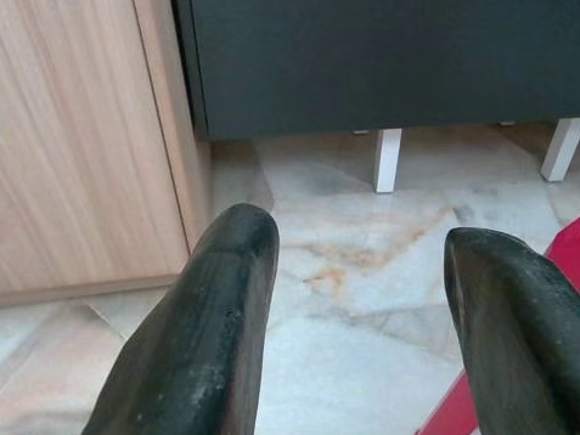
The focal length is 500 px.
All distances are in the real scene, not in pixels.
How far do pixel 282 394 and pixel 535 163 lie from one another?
31.99 inches

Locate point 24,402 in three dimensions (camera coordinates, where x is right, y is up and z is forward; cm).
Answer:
(-36.3, -25.5, 71.6)

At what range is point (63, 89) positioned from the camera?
554 mm

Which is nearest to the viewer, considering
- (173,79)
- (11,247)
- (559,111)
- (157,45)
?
(157,45)

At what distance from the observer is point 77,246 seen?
70.8 centimetres

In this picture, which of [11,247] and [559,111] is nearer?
[11,247]

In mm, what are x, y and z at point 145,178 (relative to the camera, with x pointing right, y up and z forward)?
(-182, 50, 644)

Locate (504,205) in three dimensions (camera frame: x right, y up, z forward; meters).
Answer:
(0.452, 0.024, 1.021)

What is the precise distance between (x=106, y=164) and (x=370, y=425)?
0.48 meters

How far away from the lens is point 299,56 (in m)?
0.73

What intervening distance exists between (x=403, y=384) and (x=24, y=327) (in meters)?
0.58

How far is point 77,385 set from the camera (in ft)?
2.40

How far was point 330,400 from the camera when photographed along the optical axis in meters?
0.70

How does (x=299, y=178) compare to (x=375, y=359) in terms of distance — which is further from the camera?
(x=299, y=178)

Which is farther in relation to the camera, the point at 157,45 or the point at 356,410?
the point at 356,410

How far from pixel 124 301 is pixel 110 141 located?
33.3 centimetres

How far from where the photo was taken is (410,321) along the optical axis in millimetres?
802

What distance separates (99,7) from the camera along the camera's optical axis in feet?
1.64

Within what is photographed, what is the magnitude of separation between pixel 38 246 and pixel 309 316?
409 mm

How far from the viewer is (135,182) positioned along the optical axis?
0.65 metres

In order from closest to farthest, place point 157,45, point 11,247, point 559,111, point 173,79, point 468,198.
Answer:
1. point 157,45
2. point 173,79
3. point 11,247
4. point 559,111
5. point 468,198

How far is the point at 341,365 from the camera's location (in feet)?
2.44

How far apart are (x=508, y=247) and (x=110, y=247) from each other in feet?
2.28
